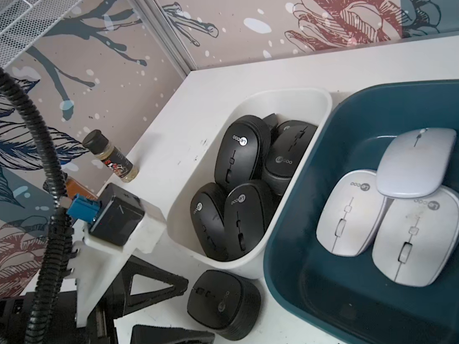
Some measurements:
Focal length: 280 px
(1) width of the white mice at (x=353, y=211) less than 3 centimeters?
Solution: no
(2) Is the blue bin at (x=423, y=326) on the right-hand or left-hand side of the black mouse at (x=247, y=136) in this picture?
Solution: right
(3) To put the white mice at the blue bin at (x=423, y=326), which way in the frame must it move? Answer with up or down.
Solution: down
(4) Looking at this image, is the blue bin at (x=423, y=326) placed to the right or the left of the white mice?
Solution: right
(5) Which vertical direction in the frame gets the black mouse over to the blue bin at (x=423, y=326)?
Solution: down
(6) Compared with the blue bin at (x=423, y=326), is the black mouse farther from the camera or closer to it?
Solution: farther
